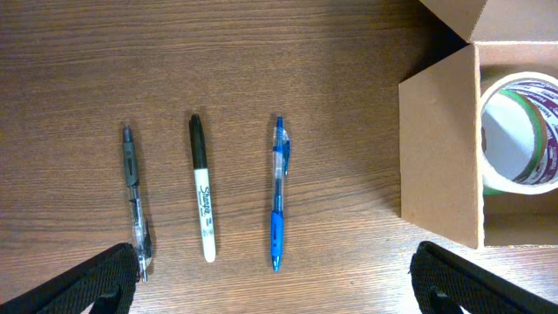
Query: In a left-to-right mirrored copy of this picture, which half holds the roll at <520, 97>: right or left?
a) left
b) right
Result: a) left
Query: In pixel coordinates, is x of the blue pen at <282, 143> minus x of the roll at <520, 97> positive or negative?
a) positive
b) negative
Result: b) negative
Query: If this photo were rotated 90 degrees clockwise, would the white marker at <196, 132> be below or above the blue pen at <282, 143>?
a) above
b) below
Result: a) above
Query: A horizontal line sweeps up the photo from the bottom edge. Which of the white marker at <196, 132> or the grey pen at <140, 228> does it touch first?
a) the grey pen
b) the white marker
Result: a) the grey pen
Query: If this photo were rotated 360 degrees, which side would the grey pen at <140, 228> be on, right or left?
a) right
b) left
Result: b) left
